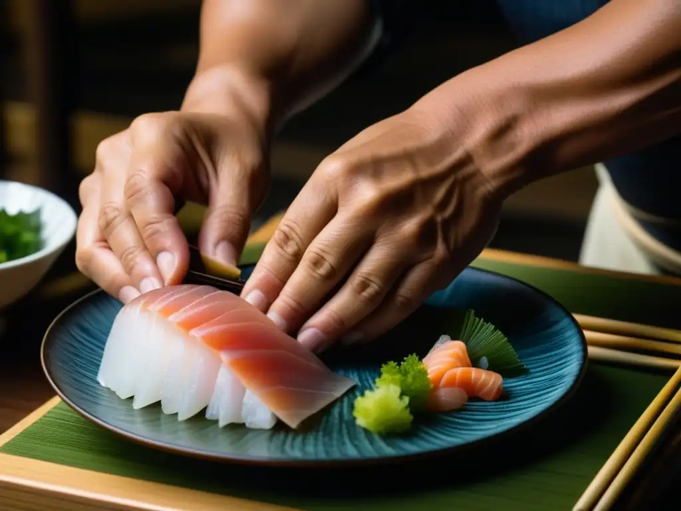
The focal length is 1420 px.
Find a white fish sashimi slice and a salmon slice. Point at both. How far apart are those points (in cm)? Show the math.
White fish sashimi slice: at (133, 352), depth ≈ 69.9 cm
Salmon slice: at (475, 382), depth ≈ 70.0 cm
Difference in the image plane ≈ 16.9 cm
Depth difference = 70.0 - 69.9 = 0.1 cm
Straight-line distance = sqrt(difference in the image plane^2 + depth difference^2) = sqrt(16.9^2 + 0.1^2) = 16.9 cm
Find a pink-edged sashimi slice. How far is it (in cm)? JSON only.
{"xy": [214, 360], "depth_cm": 68.6}
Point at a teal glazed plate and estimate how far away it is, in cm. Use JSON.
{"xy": [336, 423], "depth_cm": 67.3}
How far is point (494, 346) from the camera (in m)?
0.737
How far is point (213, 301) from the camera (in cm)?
72.1
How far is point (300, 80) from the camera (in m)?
0.961
